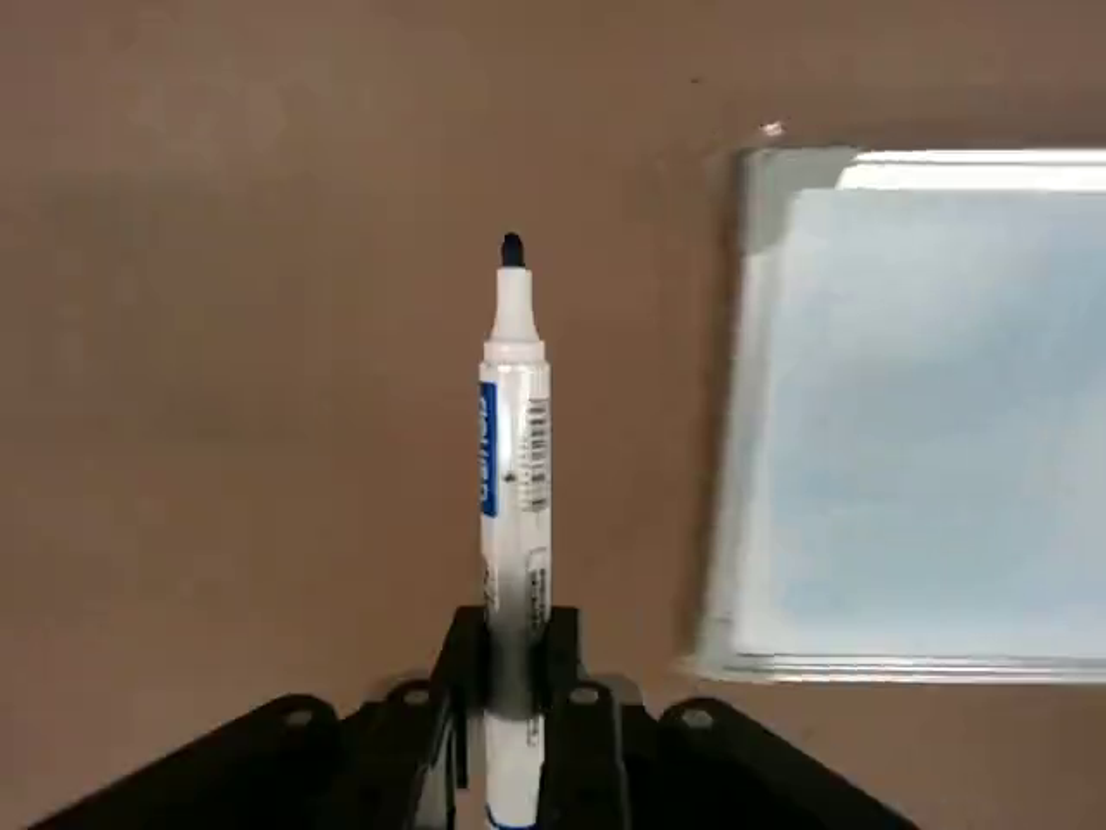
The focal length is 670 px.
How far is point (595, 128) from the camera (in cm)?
30.1
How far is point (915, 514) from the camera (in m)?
0.355
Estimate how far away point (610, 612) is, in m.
0.399
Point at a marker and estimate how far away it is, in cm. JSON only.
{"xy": [515, 436], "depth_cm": 13.1}
